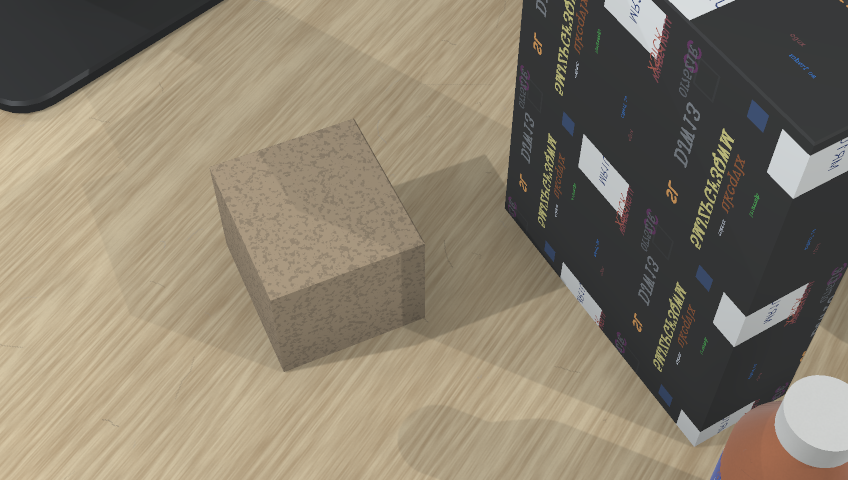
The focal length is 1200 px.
Find the distance between the box located at x=321, y=243 and the camera. I need it in cm.
About 54.6 cm from the camera.
From the camera, how far is point x=12, y=466, in cm?
Roughly 55.0 cm from the viewpoint.
Point x=636, y=370 — depth, in cm?
57.6 cm, roughly.
Figure out the depth difference between point x=149, y=225 and the closer point x=768, y=29
I need it in cm.
Looks like 21.7 cm.
